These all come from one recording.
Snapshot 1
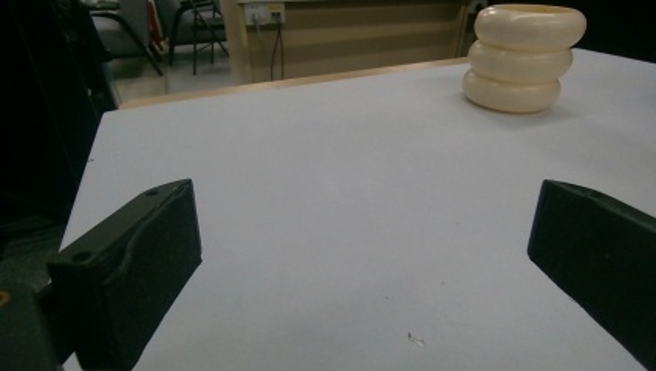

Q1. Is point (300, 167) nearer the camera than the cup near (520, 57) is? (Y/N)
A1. Y

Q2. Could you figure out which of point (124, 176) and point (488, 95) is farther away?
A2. point (488, 95)

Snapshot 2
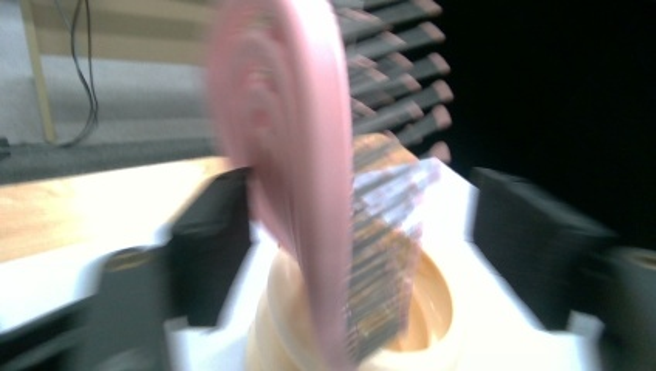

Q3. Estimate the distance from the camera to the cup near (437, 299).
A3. roughly 17.1cm

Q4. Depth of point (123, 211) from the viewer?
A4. roughly 28.6cm

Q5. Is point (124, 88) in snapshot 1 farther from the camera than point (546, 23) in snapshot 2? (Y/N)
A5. Y

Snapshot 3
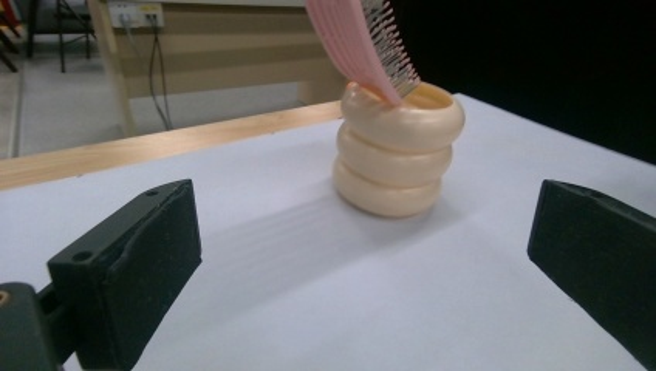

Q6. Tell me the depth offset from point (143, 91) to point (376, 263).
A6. roughly -111.1cm

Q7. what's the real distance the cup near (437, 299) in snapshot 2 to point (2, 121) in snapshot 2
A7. roughly 176.2cm

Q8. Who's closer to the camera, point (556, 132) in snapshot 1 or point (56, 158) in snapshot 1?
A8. point (556, 132) in snapshot 1

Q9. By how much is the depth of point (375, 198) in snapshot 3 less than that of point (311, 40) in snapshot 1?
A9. 129.9cm

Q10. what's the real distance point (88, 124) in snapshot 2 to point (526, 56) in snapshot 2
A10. roughly 162.1cm

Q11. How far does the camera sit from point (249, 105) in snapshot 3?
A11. roughly 208.6cm

